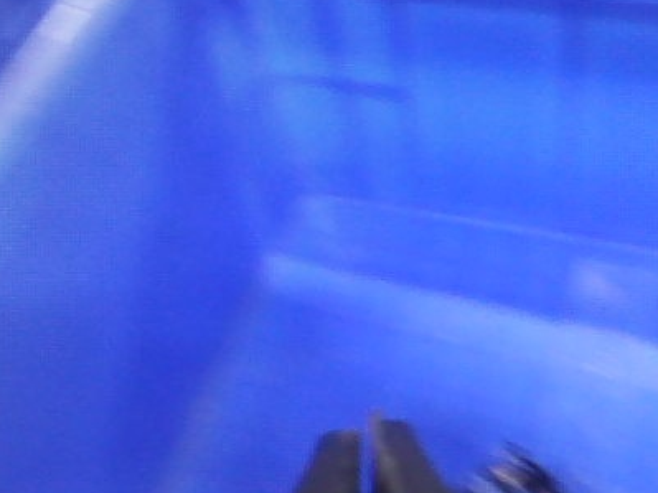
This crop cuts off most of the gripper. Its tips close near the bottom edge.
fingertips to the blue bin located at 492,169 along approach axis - 8.5 inches.
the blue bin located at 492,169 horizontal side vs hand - Right.
